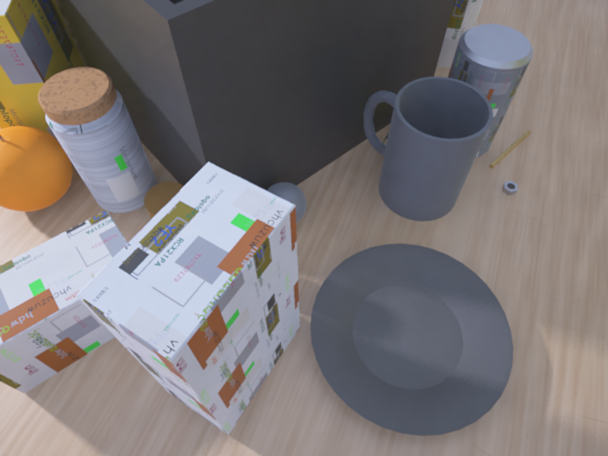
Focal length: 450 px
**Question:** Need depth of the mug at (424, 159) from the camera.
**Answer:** About 15.0 inches.

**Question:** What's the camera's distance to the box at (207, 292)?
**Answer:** About 8.4 inches.

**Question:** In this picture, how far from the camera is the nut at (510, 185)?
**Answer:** About 18.5 inches.

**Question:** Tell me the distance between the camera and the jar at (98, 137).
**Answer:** About 14.6 inches.

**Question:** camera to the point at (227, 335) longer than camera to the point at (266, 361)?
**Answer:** No.

